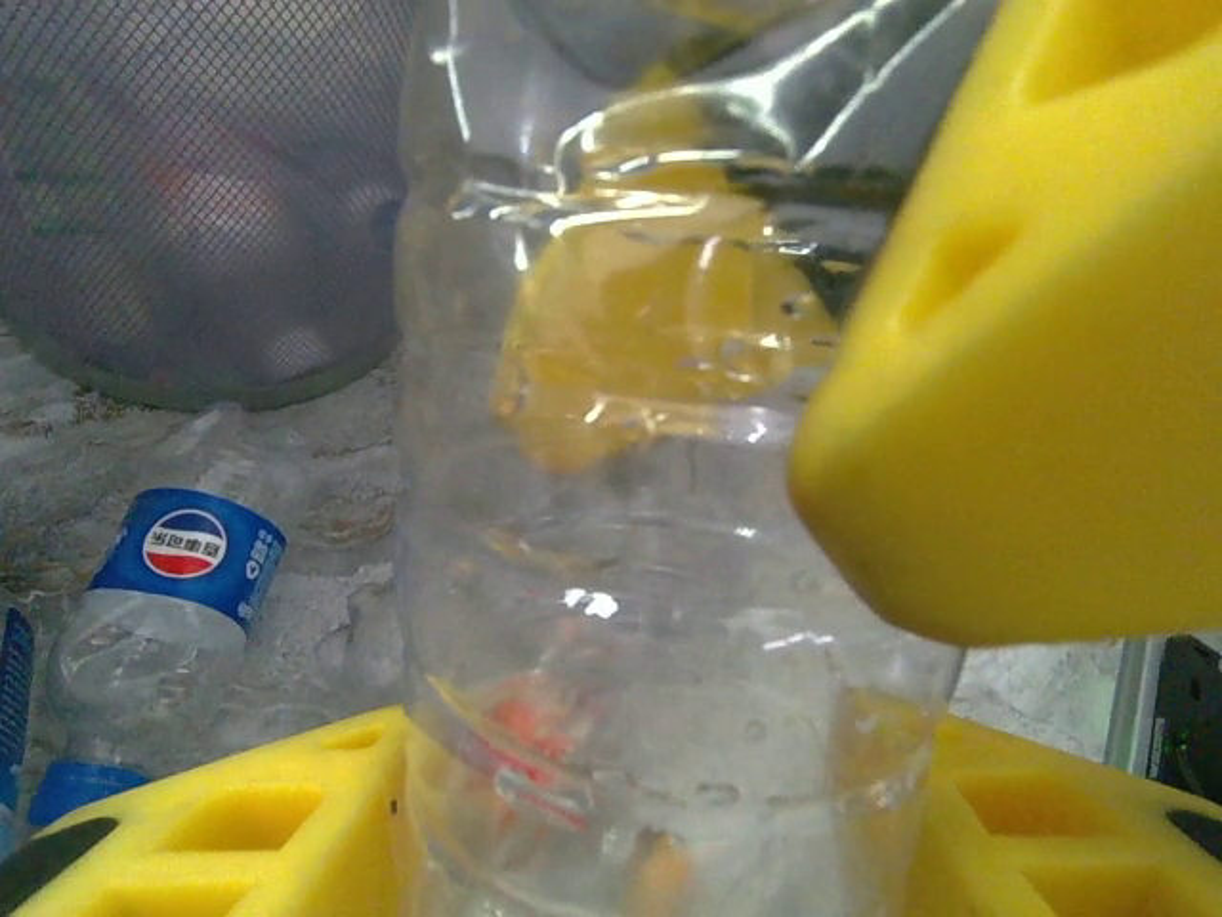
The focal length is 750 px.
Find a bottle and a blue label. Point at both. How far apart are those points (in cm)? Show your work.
Bottle: at (146, 658), depth ~ 24.9 cm
Blue label: at (188, 545), depth ~ 26.6 cm
Offset in the image plane ~ 3.6 cm
Depth offset = 26.6 - 24.9 = 1.7 cm
Total distance = sqrt(offset in the image plane**2 + depth offset**2) = sqrt(3.6**2 + 1.7**2) = 4.0 cm
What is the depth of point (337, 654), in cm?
31.6
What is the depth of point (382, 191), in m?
0.325
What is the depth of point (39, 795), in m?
0.232
